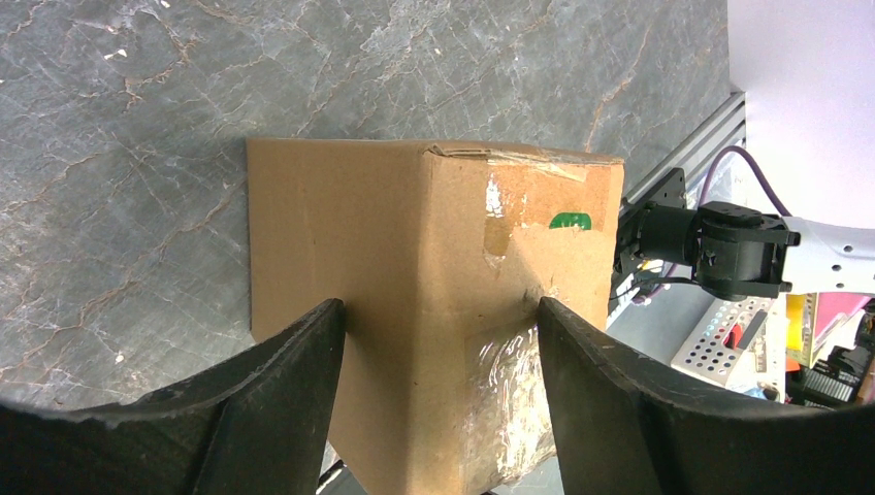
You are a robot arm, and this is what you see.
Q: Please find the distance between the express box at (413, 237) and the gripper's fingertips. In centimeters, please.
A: Approximately 3.8 cm.
